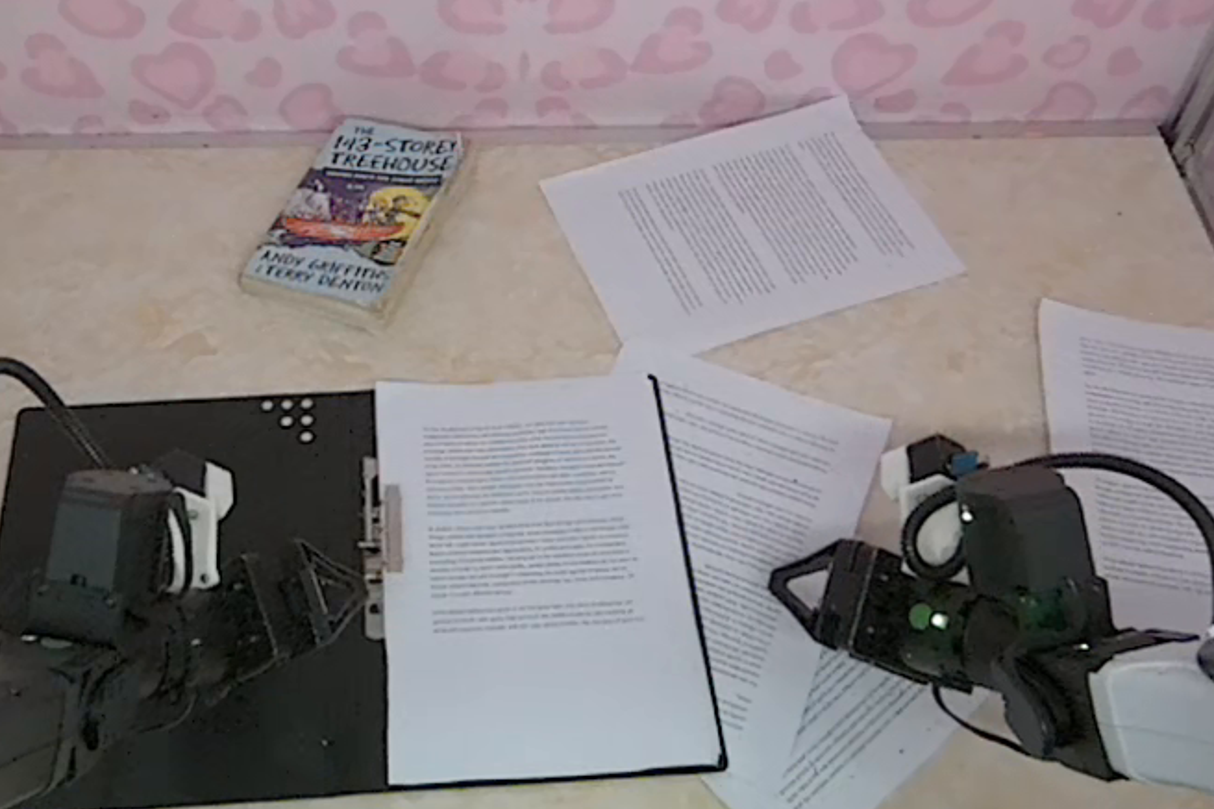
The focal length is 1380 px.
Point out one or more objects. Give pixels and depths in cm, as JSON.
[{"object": "colourful paperback book", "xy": [346, 230], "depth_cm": 113.3}]
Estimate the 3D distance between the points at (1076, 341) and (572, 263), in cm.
40.0
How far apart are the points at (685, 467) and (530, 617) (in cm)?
16.8
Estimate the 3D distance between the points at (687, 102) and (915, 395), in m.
0.343
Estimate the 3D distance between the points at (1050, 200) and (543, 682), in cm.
62.7
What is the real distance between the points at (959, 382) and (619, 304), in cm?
26.9
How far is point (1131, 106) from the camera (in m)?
1.262
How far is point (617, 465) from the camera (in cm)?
101.8
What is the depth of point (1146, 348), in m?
1.090
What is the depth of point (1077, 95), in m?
1.257
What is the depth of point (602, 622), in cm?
93.8
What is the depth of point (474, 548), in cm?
97.4
